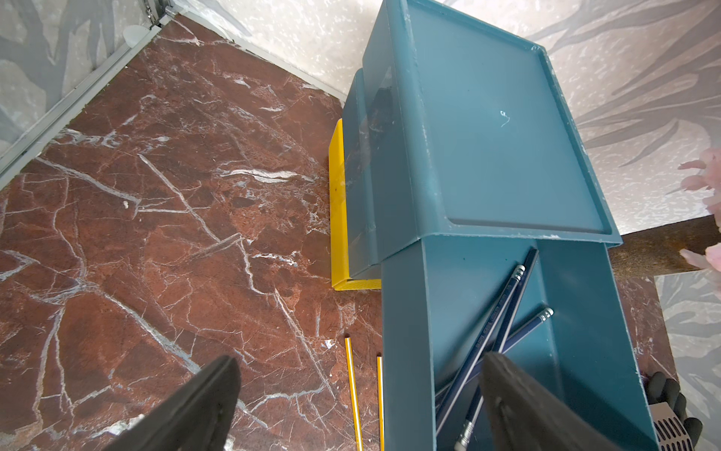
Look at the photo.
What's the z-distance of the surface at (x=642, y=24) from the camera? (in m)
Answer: about 0.306 meters
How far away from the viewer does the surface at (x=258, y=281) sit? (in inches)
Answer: about 12.3 inches
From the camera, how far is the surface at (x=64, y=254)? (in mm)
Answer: about 258 millimeters
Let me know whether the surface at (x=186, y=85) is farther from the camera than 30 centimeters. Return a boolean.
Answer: true
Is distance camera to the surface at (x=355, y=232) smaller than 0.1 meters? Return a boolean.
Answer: false
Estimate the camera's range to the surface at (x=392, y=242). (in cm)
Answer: about 18.1 centimeters
